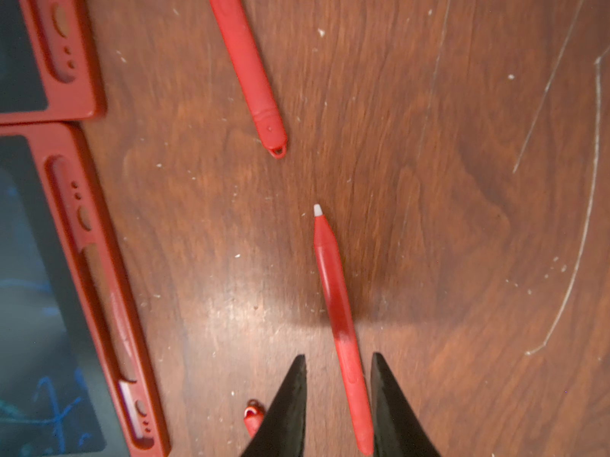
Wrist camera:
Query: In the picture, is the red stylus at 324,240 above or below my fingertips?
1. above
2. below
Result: 1.
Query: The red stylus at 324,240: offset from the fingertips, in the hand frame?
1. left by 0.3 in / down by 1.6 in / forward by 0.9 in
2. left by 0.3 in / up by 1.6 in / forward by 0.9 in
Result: 2.
